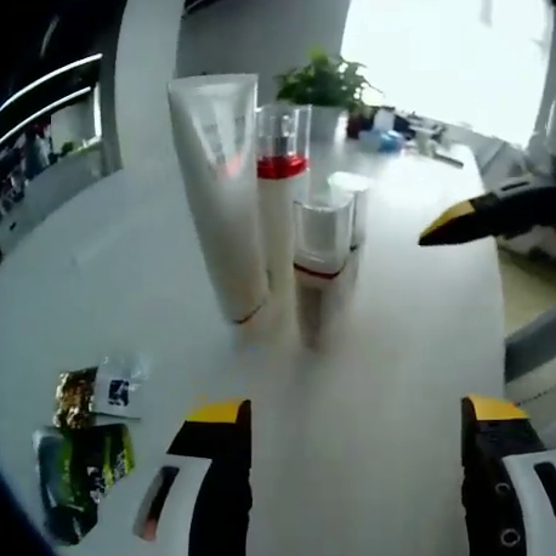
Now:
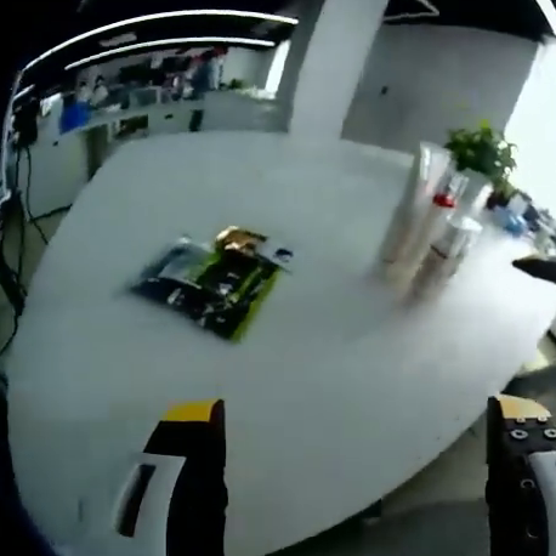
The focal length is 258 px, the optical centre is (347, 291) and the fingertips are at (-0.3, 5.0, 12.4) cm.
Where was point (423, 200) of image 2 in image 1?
[239, 189]
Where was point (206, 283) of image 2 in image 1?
[83, 500]
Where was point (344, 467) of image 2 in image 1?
out of view
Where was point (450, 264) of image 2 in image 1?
[347, 271]
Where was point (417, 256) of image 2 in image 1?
[285, 279]
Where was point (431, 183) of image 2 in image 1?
[246, 150]
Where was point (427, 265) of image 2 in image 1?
[308, 296]
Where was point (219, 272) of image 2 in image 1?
[81, 472]
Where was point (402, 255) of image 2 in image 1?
[261, 295]
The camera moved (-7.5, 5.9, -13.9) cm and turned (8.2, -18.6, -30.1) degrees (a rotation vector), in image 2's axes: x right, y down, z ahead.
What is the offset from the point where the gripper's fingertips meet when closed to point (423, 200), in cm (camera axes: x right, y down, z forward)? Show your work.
Match in image 1: (239, 189)
Lens distortion: too large to triangulate
Estimated depth ≈ 27.8 cm
Right of the camera ≈ 8.9 cm
Down from the camera ≈ -10.5 cm
From the fingertips = (right, down, depth) − fingertips = (8.9, -10.5, 27.8) − (-0.3, 5.0, 12.4) = (9.2, -15.5, 15.4) cm
If I closed now, would that point be between the fingertips? no
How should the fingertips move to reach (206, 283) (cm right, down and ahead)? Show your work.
Match in image 1: (83, 500)
Lens distortion: too large to triangulate
Estimated depth ≈ 24.9 cm
Right of the camera ≈ -15.2 cm
Down from the camera ≈ -0.8 cm
From the fingertips = (right, down, depth) − fingertips = (-15.2, -0.8, 24.9) − (-0.3, 5.0, 12.4) = (-14.9, -5.8, 12.5) cm
If I closed now, would that point be between the fingertips? no
